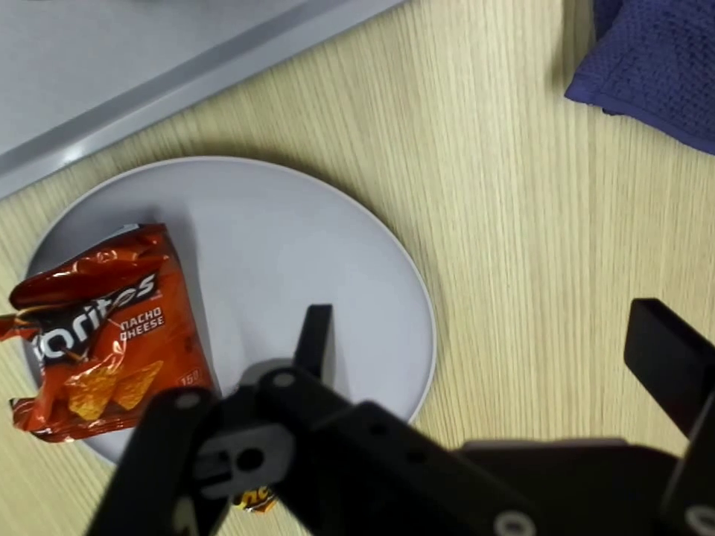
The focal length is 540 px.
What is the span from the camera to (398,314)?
1.179 ft

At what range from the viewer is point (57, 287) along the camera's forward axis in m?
0.29

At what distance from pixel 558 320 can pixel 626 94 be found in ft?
0.52

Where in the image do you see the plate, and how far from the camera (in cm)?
(307, 246), 34.0 cm

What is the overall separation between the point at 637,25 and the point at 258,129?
201 millimetres

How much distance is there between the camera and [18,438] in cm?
40.7

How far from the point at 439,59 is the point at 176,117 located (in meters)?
0.15

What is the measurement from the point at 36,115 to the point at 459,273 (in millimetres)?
263

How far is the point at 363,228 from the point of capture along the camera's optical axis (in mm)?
328

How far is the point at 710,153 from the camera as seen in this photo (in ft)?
0.99

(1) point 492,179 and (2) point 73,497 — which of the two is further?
(2) point 73,497

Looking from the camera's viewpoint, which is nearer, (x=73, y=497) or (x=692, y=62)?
(x=692, y=62)

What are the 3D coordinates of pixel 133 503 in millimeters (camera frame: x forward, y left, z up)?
(81, 33, -34)

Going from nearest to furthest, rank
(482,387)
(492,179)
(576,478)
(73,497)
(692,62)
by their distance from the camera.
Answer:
1. (576,478)
2. (692,62)
3. (492,179)
4. (482,387)
5. (73,497)

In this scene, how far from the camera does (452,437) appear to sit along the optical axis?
1.377 ft

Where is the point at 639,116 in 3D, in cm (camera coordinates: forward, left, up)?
(28.8, -15.3, 8.2)

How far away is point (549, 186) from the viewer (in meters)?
0.33

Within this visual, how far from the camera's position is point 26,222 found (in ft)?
1.09
